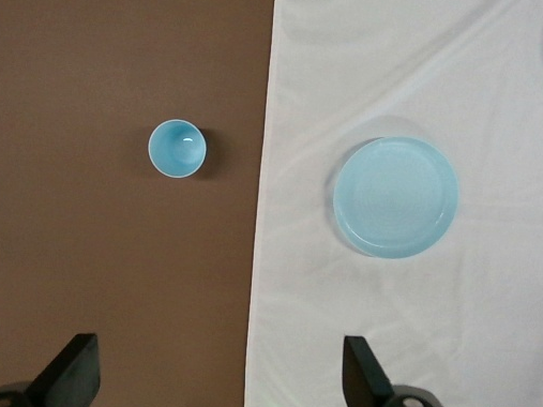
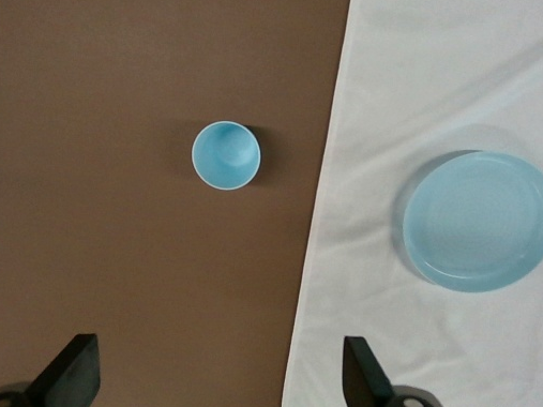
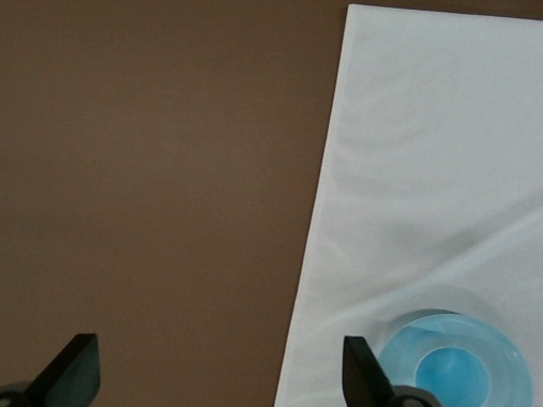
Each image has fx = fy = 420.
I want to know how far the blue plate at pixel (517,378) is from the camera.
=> 51.4cm.
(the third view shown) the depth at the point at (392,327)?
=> 53.2cm.
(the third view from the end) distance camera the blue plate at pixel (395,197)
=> 63.2cm.
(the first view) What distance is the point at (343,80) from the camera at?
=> 60.8cm.
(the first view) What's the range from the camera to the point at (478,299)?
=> 66.7cm.
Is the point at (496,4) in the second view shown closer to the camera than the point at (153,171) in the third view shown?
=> Yes.
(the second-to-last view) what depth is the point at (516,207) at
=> 52.9cm.
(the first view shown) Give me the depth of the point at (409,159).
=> 62.4cm.
